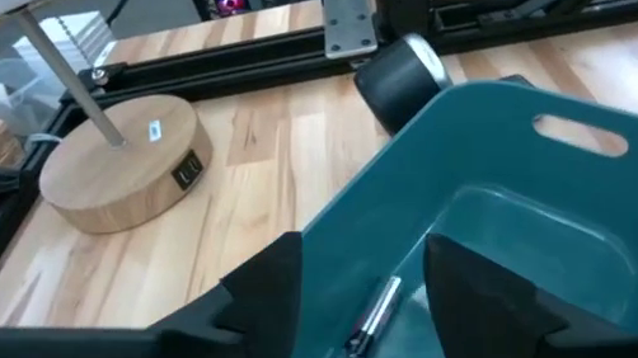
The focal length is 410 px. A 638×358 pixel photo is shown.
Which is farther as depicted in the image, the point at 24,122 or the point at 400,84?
the point at 24,122

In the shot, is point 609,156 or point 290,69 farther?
point 290,69

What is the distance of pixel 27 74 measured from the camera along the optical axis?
7.193 feet

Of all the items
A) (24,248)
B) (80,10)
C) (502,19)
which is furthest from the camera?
(80,10)

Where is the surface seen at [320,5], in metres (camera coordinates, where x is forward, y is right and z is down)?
(0.519, 0.003, -0.219)

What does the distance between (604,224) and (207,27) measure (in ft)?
1.635

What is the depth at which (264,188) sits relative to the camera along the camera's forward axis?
0.325 meters

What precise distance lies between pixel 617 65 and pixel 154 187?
387mm

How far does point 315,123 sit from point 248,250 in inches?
5.33

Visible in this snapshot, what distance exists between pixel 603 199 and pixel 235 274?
0.225 m

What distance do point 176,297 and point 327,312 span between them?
117 millimetres

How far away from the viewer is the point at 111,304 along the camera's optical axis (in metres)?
0.281

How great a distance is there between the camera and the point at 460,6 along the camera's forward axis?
399 millimetres

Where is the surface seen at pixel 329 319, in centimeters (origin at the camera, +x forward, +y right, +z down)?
(21.5, 0.6, 7.4)

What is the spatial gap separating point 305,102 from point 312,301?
0.763ft

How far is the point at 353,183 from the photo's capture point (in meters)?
0.201

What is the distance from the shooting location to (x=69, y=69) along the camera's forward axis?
300mm

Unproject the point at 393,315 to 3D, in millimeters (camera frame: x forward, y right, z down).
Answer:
(230, 42, 77)

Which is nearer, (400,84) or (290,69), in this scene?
(400,84)

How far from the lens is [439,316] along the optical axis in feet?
0.302

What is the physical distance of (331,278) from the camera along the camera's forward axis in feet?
0.680

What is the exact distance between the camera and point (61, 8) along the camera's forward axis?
3333mm

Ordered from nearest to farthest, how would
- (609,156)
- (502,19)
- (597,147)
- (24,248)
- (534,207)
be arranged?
(609,156)
(534,207)
(597,147)
(24,248)
(502,19)
